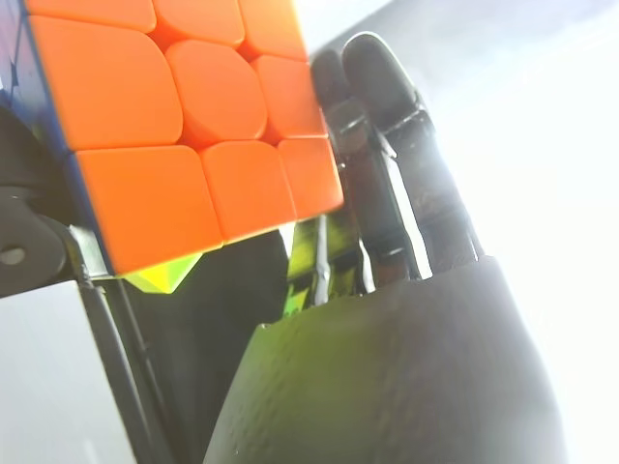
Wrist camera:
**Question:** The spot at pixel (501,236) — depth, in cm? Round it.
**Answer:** 34 centimetres.

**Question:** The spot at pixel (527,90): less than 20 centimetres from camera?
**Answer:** No.

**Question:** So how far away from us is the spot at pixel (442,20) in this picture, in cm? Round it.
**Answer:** 34 centimetres.

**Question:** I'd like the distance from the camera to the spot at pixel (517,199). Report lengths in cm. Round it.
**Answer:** 33 centimetres.

